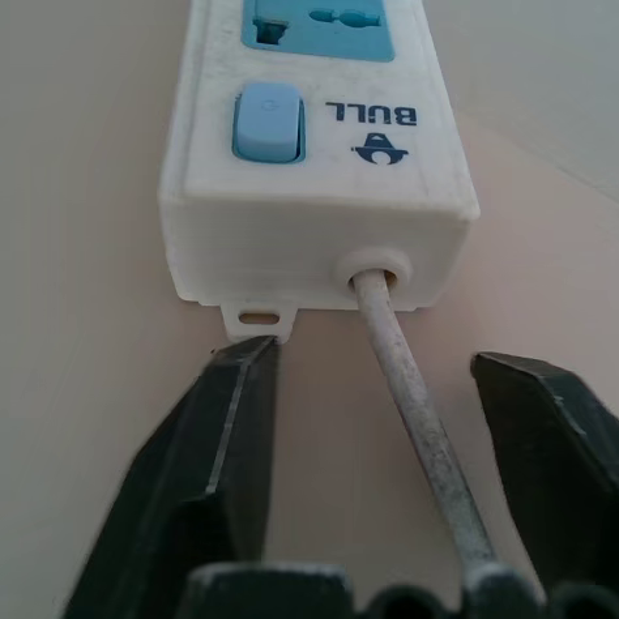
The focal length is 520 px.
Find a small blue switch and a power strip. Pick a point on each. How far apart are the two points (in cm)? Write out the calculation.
Small blue switch: at (268, 114), depth ≈ 9.7 cm
Power strip: at (316, 170), depth ≈ 9.5 cm
Offset in the image plane ≈ 1.5 cm
Depth offset = 9.7 - 9.5 = 0.2 cm
Straight-line distance = √(offset in the image plane² + depth offset²) = √(1.5² + 0.2²) = 1.5 cm
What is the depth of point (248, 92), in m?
0.101
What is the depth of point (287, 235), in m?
0.097
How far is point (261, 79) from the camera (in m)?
0.108
